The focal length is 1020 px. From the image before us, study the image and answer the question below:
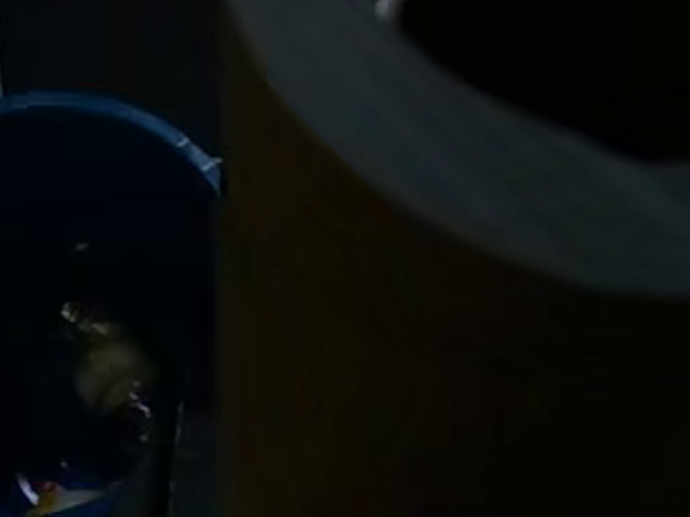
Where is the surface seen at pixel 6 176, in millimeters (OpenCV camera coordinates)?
(-233, -56, 683)

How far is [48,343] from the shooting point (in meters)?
0.81

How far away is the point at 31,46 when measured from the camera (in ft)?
3.23

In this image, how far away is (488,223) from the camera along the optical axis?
0.137 ft

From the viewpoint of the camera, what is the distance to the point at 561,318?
42mm

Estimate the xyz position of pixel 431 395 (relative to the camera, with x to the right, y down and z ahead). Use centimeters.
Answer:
(0.4, 0.6, 4.8)

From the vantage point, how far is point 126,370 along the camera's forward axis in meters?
0.79

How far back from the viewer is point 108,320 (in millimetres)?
801

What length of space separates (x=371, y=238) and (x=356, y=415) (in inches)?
0.48

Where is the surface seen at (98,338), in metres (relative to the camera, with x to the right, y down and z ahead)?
(-0.194, 0.063, 0.796)

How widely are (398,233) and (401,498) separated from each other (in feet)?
0.06

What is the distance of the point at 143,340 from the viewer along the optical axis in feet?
2.61

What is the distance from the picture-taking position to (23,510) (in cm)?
75.1

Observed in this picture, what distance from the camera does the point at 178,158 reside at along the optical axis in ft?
2.06
